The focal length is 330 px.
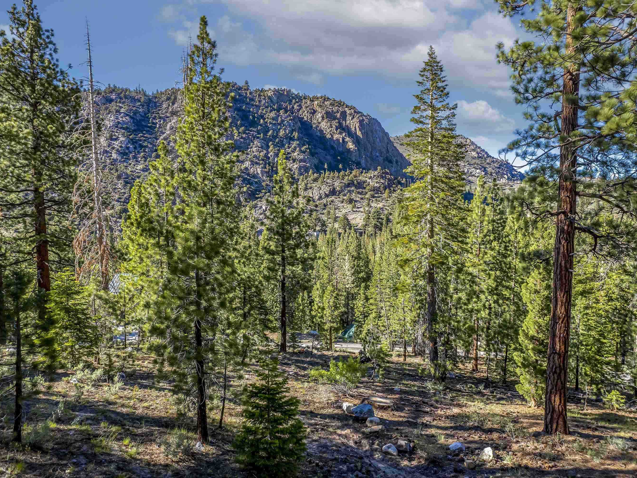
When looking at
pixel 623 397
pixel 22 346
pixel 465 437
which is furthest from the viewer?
pixel 623 397

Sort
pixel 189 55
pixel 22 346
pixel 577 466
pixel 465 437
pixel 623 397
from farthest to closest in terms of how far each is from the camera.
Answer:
pixel 623 397, pixel 189 55, pixel 465 437, pixel 577 466, pixel 22 346

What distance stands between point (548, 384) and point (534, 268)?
451 inches

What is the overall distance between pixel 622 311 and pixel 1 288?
113 feet

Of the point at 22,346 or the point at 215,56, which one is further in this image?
the point at 215,56

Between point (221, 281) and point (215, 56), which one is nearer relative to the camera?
point (221, 281)

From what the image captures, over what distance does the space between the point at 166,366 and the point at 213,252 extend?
10076 millimetres

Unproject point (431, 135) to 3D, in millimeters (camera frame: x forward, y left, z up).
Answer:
(14959, -5122, 4701)

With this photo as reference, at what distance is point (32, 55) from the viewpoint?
1127cm

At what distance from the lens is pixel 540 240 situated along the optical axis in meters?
24.2

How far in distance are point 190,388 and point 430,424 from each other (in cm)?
789

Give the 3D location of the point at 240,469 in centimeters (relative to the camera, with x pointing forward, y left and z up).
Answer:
(667, 159, -472)

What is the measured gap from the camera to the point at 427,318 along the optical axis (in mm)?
15410

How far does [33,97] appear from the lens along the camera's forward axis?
11233mm

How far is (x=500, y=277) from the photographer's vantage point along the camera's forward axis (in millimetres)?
21087

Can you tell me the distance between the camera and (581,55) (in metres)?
5.93

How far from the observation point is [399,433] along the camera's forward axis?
9714mm

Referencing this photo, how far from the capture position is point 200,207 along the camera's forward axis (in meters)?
7.94

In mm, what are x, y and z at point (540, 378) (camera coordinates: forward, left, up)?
(14296, -9602, -6070)

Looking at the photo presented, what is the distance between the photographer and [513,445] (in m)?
8.26

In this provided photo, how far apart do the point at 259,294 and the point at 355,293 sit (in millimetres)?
42642

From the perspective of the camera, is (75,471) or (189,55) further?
(189,55)

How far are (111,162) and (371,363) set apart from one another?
56.2 feet
